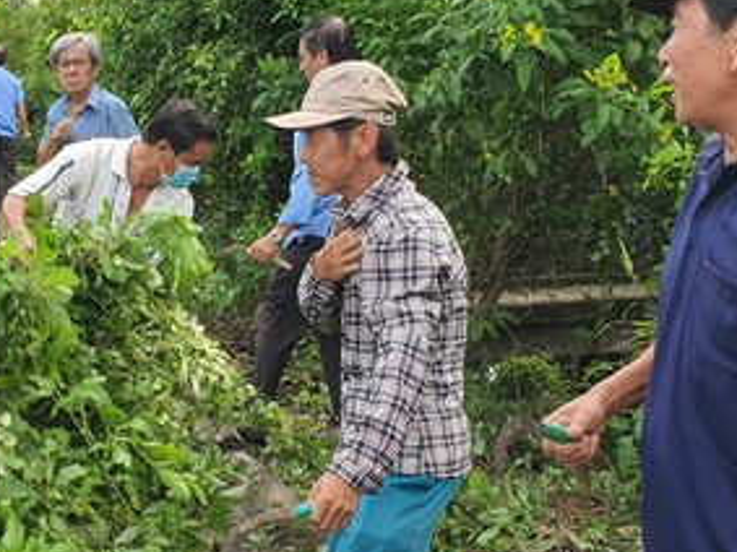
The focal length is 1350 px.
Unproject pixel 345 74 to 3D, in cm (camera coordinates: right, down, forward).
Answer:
(-6, -52, 354)

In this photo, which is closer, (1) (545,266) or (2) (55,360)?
(2) (55,360)

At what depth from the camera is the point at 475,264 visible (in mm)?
7023

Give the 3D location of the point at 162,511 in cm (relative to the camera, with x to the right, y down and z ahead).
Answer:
(-67, 77, 433)

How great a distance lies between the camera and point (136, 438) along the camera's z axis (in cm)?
430

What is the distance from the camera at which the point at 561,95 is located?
5663mm

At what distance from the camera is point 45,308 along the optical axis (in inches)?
156

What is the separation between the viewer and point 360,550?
137 inches

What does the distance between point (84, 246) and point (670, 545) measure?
2.38 meters

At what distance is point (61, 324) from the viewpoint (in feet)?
13.1

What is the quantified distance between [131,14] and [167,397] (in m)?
5.79

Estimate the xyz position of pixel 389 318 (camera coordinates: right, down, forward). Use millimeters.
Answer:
(50, 111, 3488)

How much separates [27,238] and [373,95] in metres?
1.31

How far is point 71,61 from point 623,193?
344 cm

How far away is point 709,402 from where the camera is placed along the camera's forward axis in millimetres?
2430

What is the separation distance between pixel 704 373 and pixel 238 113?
259 inches

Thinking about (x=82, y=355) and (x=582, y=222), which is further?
(x=582, y=222)

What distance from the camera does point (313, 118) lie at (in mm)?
3501

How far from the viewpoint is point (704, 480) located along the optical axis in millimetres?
2465

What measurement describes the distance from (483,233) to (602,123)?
1.55m

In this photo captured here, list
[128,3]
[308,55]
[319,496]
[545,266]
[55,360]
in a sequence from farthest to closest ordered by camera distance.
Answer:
[128,3] → [545,266] → [308,55] → [55,360] → [319,496]

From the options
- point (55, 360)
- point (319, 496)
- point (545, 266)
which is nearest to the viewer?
point (319, 496)

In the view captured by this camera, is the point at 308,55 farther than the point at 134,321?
Yes
